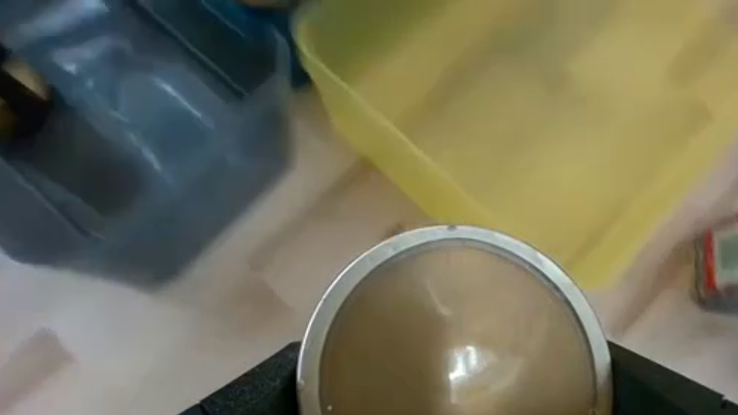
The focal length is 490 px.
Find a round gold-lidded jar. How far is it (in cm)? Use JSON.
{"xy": [456, 369], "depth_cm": 9.1}
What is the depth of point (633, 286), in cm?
26.9
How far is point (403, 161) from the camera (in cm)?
23.1
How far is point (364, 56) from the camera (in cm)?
29.1
